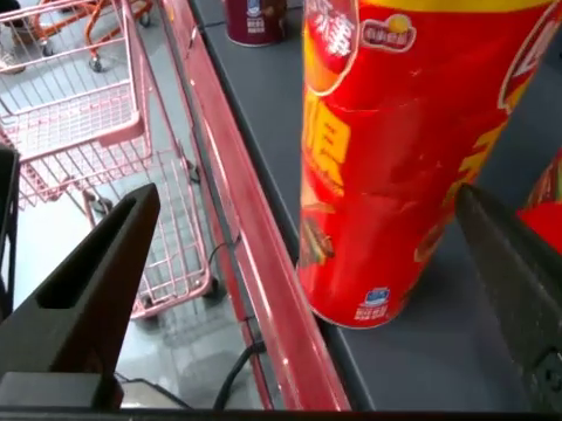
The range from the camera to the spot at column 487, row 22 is 85 millimetres.
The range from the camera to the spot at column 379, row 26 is 90 millimetres.
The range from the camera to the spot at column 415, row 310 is 222 millimetres.
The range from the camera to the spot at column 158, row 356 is 1119 millimetres.
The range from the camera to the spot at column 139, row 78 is 811 millimetres.
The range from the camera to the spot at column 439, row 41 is 88 millimetres.
